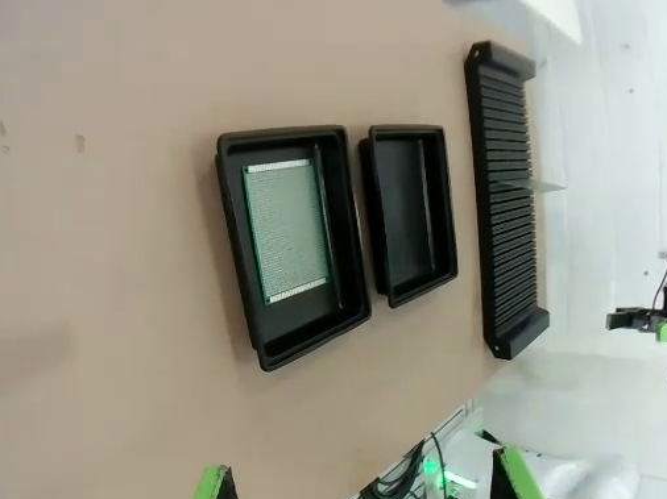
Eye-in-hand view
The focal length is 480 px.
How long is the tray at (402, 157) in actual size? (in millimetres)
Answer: 188 millimetres
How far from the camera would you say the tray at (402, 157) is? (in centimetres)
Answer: 52 centimetres
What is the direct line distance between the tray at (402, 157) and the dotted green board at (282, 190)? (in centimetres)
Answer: 18 centimetres
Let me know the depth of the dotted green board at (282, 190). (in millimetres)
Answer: 401 millimetres
